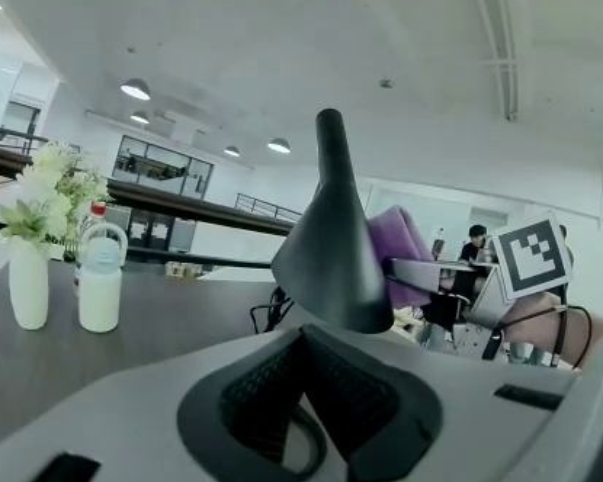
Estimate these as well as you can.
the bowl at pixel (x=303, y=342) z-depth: bowl not found
